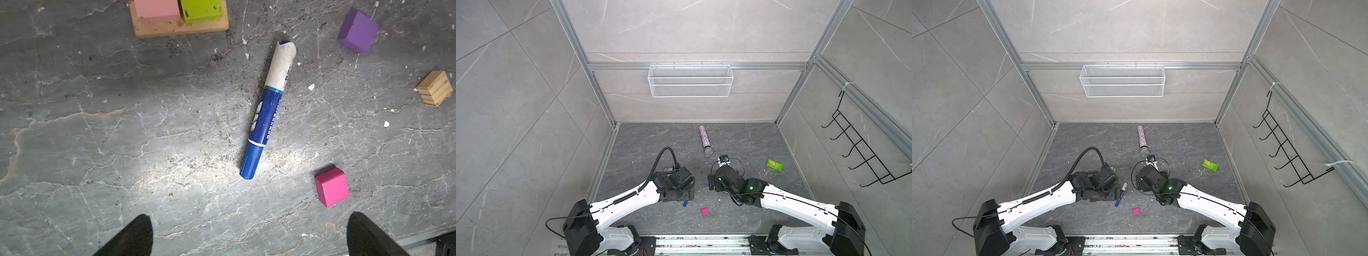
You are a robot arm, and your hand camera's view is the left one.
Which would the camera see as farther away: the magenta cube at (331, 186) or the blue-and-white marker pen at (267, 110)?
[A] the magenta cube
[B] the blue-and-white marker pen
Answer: [A]
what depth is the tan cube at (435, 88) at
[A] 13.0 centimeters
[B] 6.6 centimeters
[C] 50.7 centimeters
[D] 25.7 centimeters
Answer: [D]
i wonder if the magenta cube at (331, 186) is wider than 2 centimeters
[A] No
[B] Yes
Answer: [B]
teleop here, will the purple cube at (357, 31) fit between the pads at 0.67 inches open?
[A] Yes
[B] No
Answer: [B]
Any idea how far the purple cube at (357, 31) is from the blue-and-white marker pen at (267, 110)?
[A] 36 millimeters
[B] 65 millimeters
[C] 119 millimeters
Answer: [C]
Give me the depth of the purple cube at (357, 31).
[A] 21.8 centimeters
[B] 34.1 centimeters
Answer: [A]
